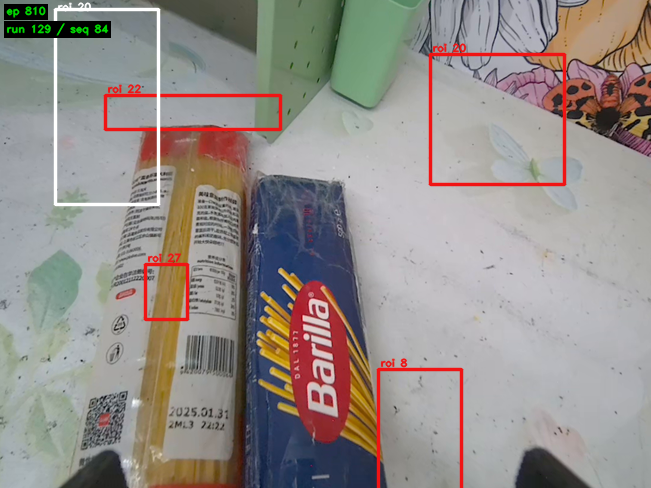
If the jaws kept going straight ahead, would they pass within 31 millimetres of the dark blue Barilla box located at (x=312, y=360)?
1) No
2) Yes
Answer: 1
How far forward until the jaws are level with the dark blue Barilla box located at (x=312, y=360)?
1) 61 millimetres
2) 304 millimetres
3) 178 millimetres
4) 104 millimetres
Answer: 4
